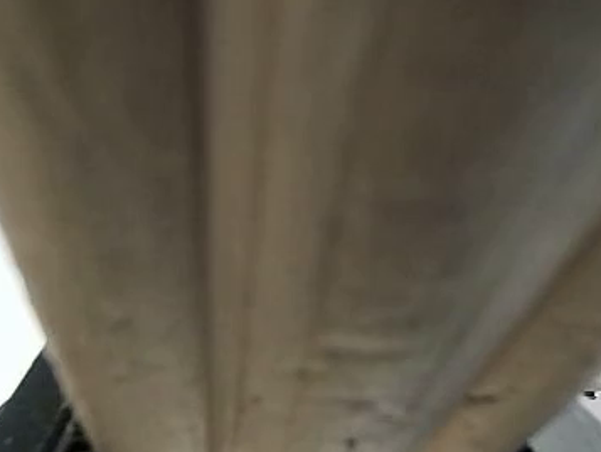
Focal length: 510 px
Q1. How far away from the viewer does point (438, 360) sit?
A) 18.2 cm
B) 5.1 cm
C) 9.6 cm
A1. B

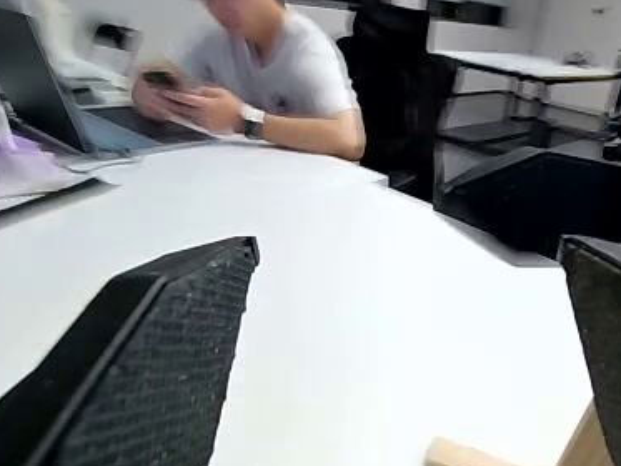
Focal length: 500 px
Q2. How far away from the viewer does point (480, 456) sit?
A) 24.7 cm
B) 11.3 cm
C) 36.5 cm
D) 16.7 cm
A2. C

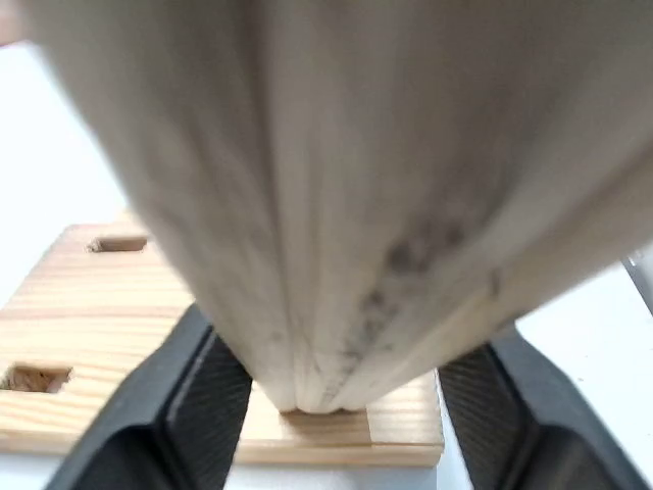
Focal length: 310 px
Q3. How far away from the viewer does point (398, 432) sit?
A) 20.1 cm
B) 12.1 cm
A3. B

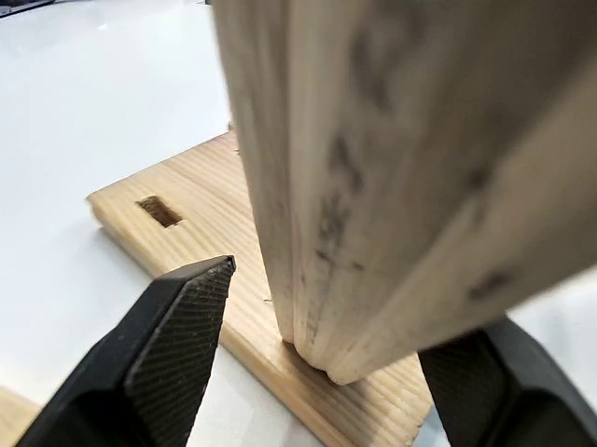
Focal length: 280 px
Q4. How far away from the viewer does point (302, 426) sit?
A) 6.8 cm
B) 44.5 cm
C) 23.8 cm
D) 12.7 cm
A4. D

